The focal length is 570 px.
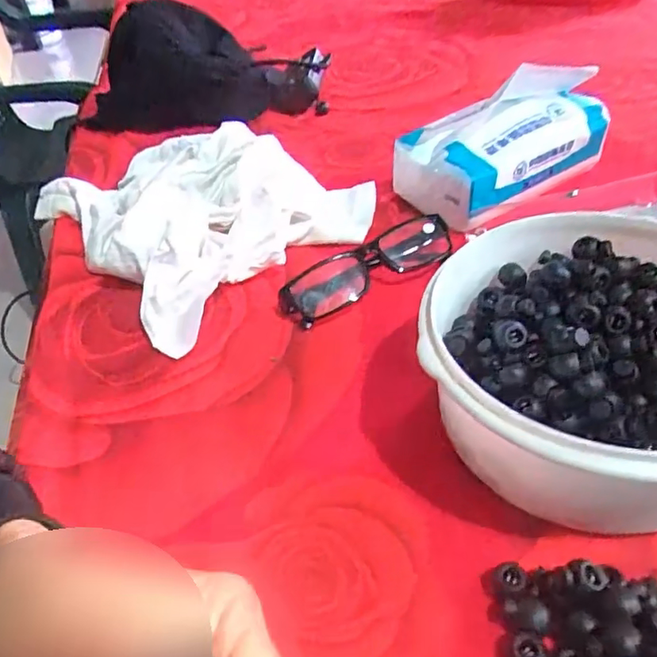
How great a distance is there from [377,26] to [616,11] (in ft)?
1.173

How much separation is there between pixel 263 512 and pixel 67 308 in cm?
22.8

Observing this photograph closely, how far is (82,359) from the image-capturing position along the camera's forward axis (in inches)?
14.70

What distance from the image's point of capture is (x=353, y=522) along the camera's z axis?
279mm

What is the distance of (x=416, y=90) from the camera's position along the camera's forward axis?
2.248ft

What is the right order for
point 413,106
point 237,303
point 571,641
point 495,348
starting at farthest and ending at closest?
1. point 413,106
2. point 237,303
3. point 495,348
4. point 571,641

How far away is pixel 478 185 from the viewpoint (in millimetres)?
417

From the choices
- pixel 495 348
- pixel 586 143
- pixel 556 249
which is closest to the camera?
pixel 495 348

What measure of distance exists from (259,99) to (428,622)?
24.37 inches

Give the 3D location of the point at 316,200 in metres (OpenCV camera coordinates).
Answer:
(-0.010, -0.109, 0.482)

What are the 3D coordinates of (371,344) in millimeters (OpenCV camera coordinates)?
(28, 11, 366)

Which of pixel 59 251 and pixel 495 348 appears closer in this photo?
pixel 495 348

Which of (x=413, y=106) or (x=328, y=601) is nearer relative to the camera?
(x=328, y=601)

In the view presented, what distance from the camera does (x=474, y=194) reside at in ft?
1.371

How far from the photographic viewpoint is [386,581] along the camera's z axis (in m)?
0.257

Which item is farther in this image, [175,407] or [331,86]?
[331,86]

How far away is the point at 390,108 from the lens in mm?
639

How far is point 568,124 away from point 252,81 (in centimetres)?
38.0

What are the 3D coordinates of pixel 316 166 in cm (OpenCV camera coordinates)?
(-1.1, -15.8, 55.1)

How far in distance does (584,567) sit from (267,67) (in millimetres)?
607

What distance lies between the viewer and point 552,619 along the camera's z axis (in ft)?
0.740

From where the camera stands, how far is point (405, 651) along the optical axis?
234mm
